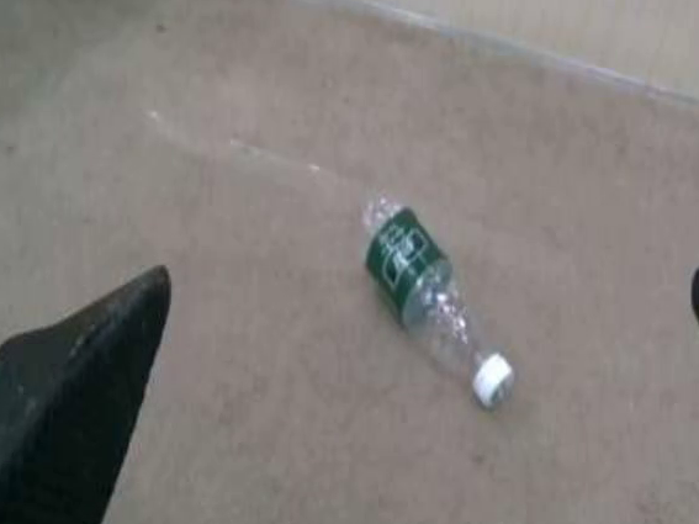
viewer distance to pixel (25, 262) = 53.6 cm
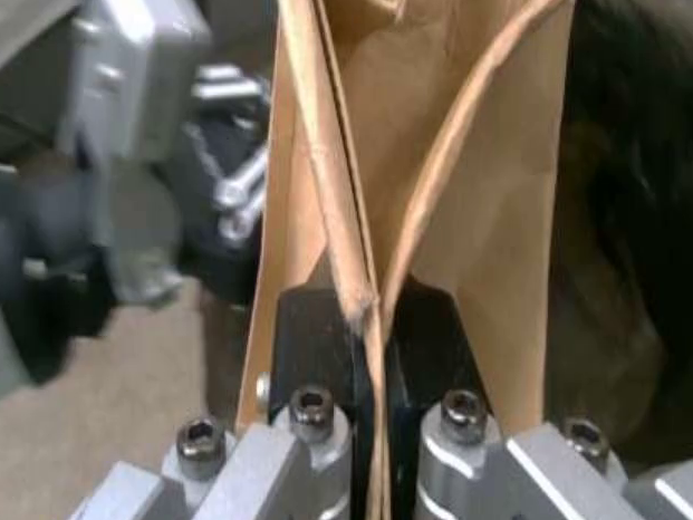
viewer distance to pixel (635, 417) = 50.8 cm
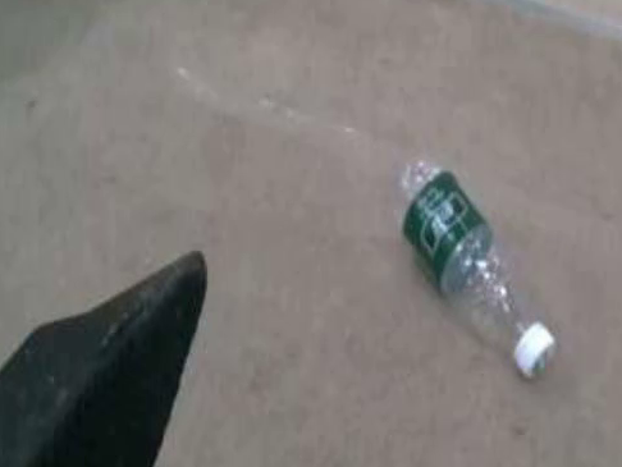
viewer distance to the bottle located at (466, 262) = 48.2 cm
